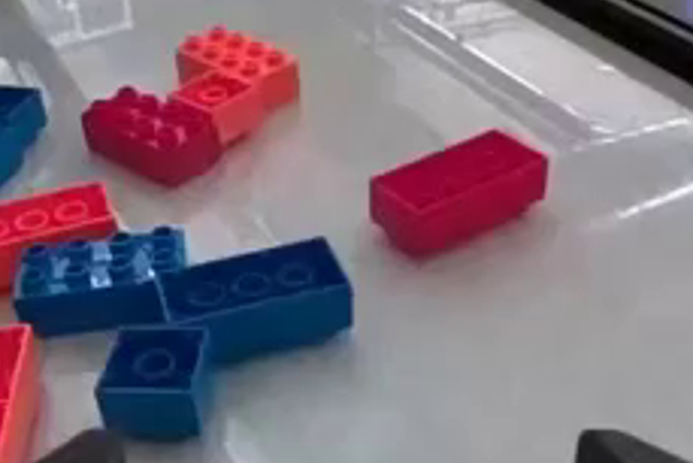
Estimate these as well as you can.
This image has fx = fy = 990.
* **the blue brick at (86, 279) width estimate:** 0.033 m
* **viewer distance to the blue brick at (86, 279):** 0.360 m
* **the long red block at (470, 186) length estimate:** 0.070 m
